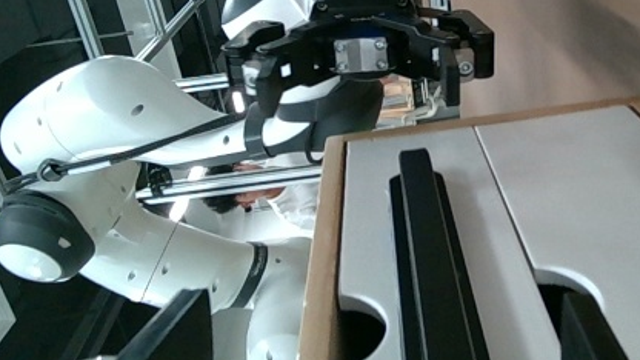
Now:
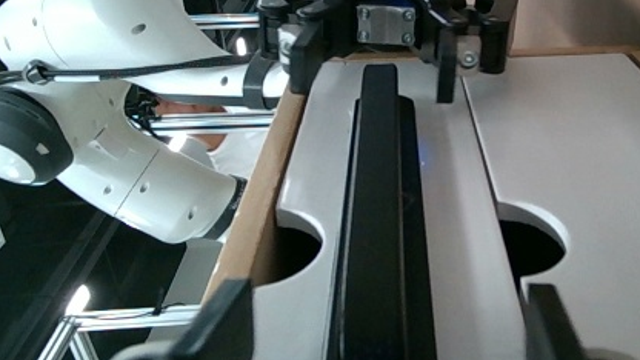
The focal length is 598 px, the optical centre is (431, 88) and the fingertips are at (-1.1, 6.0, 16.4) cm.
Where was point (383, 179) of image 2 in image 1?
[439, 261]
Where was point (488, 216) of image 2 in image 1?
[527, 281]
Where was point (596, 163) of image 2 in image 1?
[614, 221]
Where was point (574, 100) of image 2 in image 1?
[584, 158]
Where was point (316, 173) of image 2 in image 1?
[365, 254]
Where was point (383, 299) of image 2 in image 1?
out of view
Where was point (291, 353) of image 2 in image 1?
out of view
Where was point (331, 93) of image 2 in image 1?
[365, 172]
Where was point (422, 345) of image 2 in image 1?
out of view
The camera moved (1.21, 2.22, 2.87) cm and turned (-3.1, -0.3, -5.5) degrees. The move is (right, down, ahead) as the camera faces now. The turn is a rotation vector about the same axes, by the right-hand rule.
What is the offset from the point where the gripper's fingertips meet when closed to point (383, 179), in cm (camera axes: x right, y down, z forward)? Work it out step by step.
In image 1: (439, 261)
Lens distortion: small
With the camera's turn undone = (439, 261) rotated by (3.1, 0.3, 5.5) degrees = (427, 227)
Shift in y = 227 - 179 = 48 px
Pixels from centre = 227 - 88 = 139 px
Depth = (focal length * move down - pixels from centre * move ahead) / shift = (598 * 2.22 - 139 * 2.87) / 48 = (1327.56 - 398.93) / 48 = 928.63 / 48 = 19.3 cm
Right of the camera = (x - centre x) * depth / focal length = (383 - 431) * 19.3 / 598 = -1.5 cm
Down from the camera = (y - centre y) * depth / focal length = (179 - 88) * 19.3 / 598 = 2.9 cm
From the fingertips = (right, down, depth) - fingertips = (-1.5, 2.9, 19.3) - (-1.1, 6.0, 16.4) = (-0.4, -3.1, 2.9) cm
Would the fingertips close on that exact spot? no
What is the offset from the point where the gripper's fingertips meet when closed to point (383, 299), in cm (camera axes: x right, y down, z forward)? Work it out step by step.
In image 1: out of view, so can't triangulate
Depth by eye ≈ 14.0 cm
Right of the camera = (x - centre x) * depth / focal length = (383 - 431) * 14.0 / 598 = -1.1 cm
Down from the camera = (y - centre y) * depth / focal length = (299 - 88) * 14.0 / 598 = 4.9 cm
From the fingertips = (right, down, depth) - fingertips = (-1.1, 4.9, 14.0) - (-1.1, 6.0, 16.4) = (0.0, -1.1, -2.4) cm
Would the fingertips close on that exact spot? maybe
